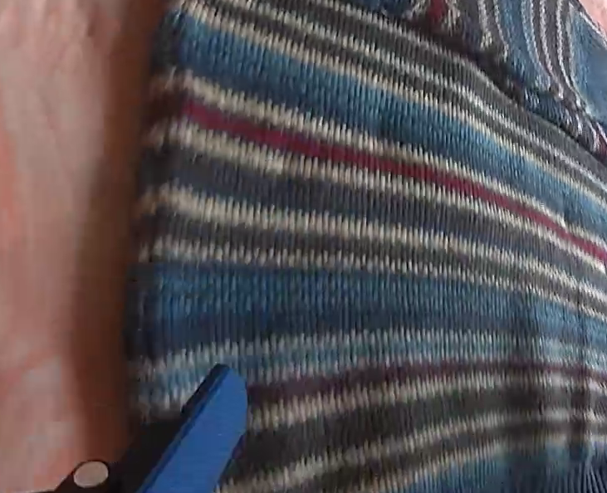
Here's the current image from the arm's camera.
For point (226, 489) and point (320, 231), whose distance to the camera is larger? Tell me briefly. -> Point (320, 231), I'd say.
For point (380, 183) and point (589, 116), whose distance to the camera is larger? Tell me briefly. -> Point (589, 116), I'd say.
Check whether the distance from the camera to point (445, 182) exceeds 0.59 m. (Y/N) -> N
